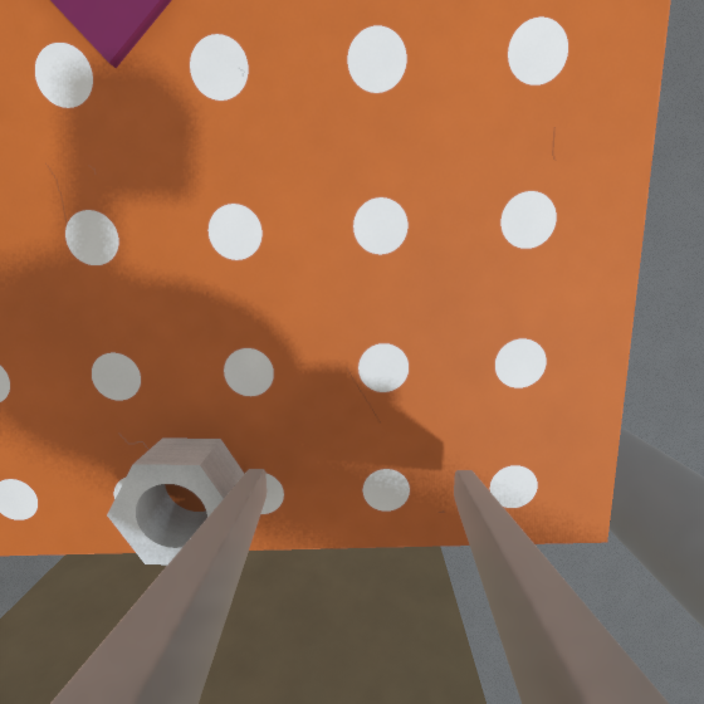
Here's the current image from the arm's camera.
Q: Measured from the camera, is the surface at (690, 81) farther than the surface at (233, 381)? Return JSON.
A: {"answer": true}
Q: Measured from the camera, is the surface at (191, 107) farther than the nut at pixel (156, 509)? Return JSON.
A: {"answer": false}
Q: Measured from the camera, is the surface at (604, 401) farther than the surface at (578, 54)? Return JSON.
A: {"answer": true}
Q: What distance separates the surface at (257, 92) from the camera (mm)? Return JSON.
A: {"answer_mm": 123}
